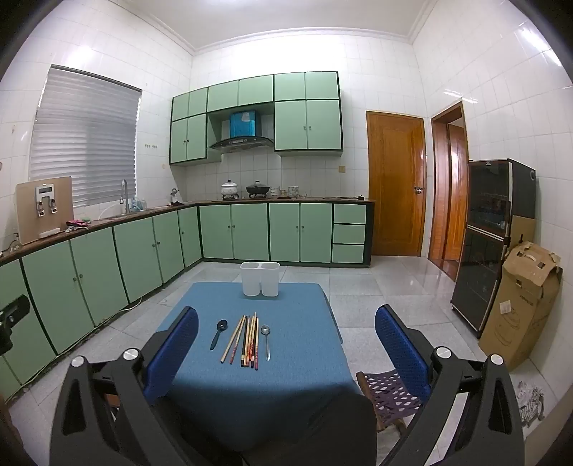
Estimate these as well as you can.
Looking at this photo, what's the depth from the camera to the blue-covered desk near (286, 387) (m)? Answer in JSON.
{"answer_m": 0.430}
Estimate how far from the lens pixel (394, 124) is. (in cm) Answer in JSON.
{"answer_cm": 244.7}
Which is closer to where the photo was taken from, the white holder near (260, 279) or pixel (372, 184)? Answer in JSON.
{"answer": "white holder near (260, 279)"}
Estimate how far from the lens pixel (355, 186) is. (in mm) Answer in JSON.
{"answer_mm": 2778}
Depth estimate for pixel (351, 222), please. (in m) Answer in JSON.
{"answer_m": 2.380}
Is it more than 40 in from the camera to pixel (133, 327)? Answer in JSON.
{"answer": true}
